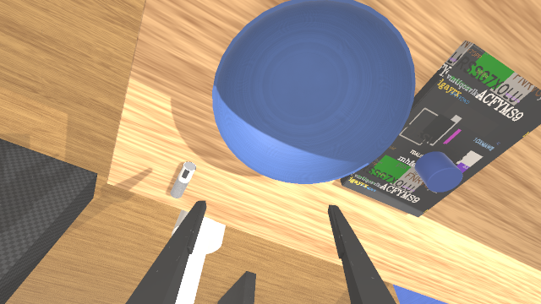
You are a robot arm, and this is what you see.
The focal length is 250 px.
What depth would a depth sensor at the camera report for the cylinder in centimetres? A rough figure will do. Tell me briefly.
That's 30 cm.
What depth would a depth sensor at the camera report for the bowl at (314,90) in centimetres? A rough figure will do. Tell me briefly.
That's 29 cm.
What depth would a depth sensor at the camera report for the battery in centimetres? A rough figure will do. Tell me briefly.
That's 36 cm.
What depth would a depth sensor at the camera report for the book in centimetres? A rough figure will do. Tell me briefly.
That's 30 cm.
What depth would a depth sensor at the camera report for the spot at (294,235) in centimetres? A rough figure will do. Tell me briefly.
That's 45 cm.
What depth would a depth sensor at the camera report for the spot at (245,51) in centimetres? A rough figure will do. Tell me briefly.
That's 24 cm.
